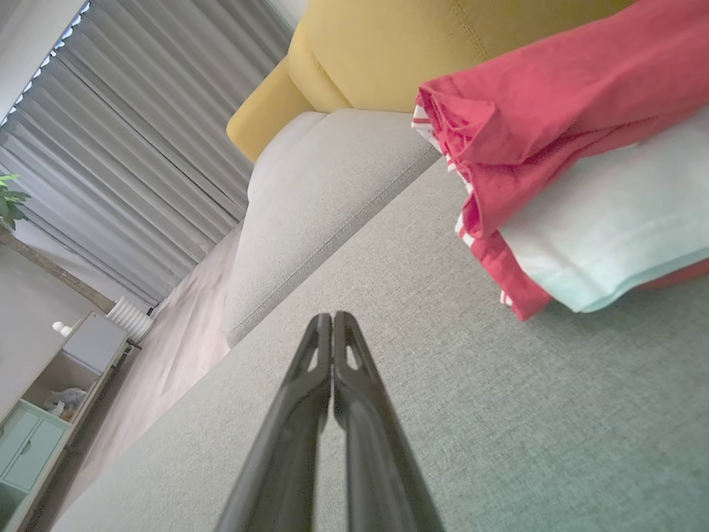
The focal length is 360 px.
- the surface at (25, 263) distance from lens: 2.86 m
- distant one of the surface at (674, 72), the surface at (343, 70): the surface at (343, 70)
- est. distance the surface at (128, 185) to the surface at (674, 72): 3.97 m
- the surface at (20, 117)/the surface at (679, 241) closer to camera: the surface at (679, 241)
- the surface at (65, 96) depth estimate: 2.99 m
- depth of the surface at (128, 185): 3.34 m
